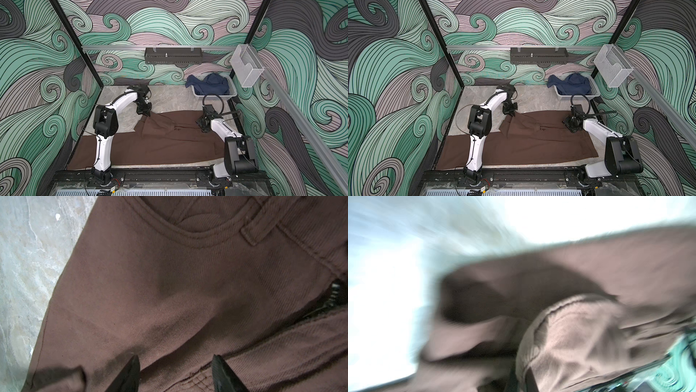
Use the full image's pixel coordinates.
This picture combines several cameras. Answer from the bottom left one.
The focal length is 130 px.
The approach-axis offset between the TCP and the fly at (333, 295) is 10 millimeters.
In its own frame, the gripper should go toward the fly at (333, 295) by 101 millimeters to the right and 44 millimeters up.
